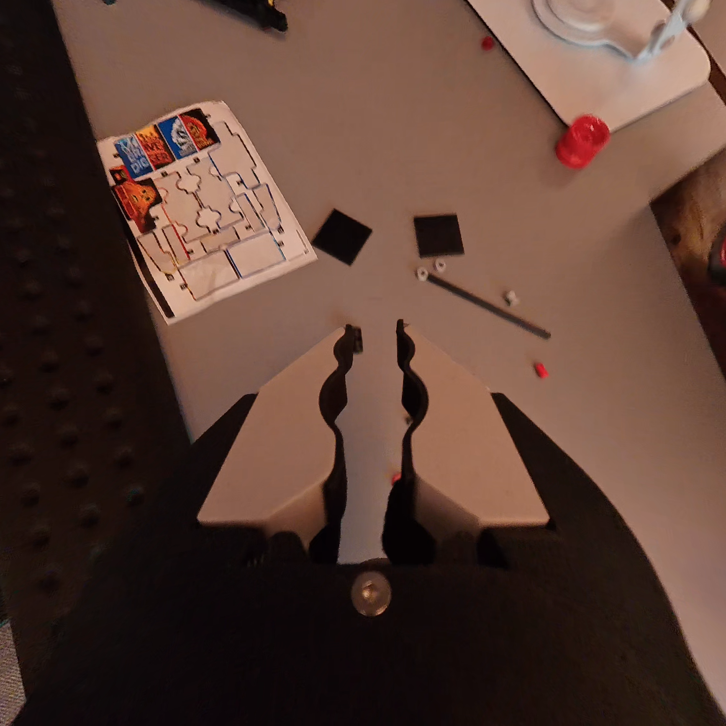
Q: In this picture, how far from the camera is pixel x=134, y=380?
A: 19.4 centimeters
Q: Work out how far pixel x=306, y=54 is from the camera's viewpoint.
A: 26.7 centimeters
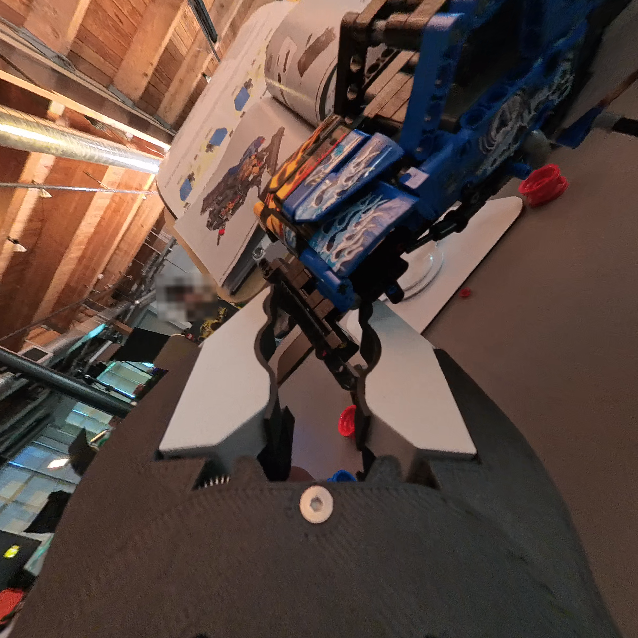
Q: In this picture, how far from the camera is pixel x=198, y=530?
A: 4.6 centimeters
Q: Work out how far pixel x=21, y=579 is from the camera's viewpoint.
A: 389.2 centimeters
